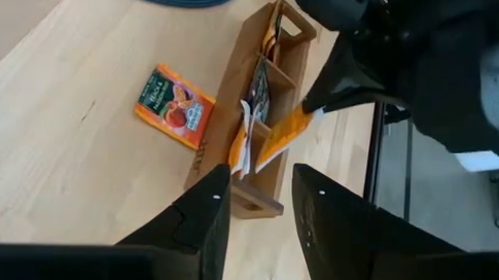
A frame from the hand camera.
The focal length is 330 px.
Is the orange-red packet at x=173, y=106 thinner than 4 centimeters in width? Nope.
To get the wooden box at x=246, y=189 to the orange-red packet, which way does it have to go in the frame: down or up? Up.
